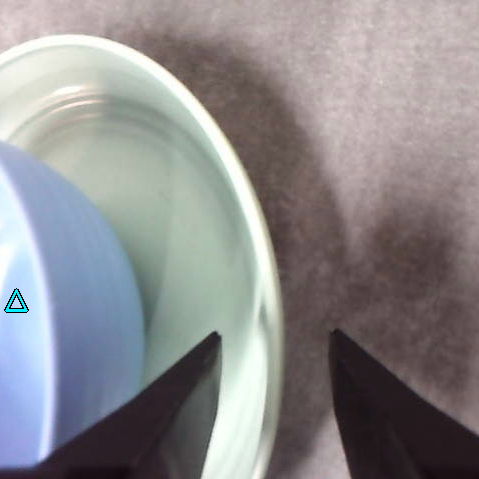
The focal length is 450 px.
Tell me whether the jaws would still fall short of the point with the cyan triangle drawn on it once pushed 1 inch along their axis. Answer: Yes.
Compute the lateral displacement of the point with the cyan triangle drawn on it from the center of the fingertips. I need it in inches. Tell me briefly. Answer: From here, 3.8 inches left.
